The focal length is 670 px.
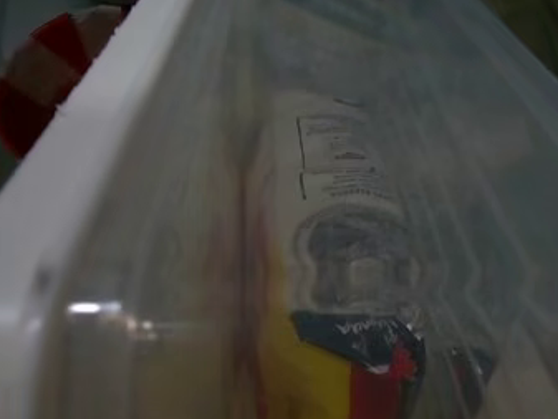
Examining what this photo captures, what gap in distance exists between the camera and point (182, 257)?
77mm

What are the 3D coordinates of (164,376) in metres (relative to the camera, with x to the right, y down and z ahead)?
(-0.011, 0.016, 0.065)

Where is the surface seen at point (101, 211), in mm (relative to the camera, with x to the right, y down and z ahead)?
(-15, 0, 56)

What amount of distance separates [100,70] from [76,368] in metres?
0.044

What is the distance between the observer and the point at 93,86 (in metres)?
0.076

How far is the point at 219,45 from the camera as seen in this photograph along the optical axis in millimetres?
120

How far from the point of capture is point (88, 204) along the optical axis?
0.178ft

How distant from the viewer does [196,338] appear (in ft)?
0.254

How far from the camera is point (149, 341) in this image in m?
0.061

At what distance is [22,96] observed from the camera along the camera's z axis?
0.447 m

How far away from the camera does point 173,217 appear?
0.075m
